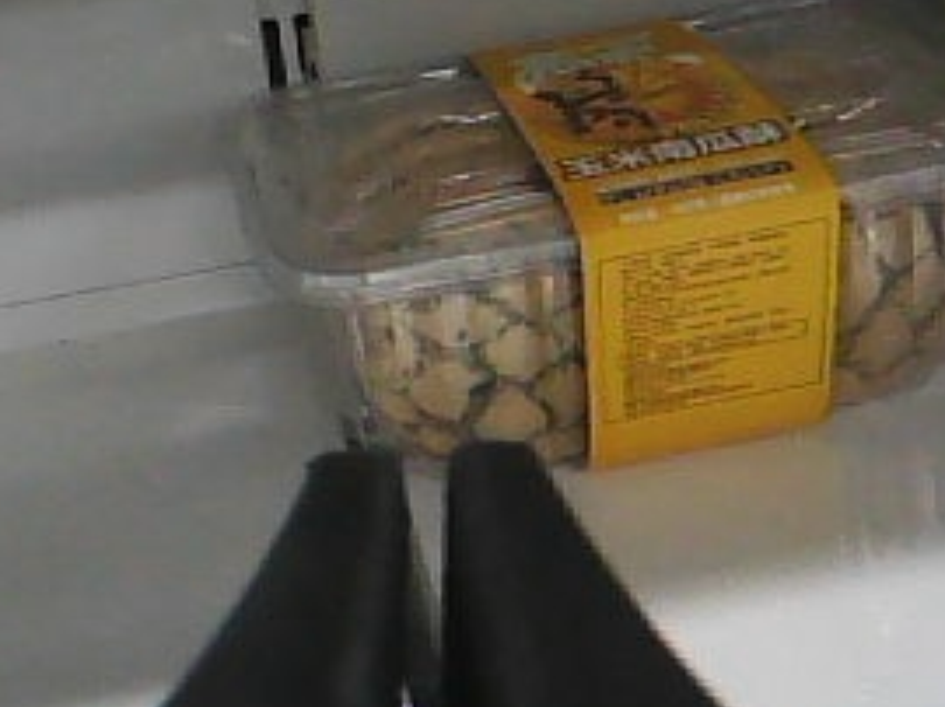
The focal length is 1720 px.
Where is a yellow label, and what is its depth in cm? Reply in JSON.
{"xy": [705, 201], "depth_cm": 46.5}
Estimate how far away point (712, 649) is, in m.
0.434
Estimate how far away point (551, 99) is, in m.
0.534
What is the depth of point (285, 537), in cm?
10.1
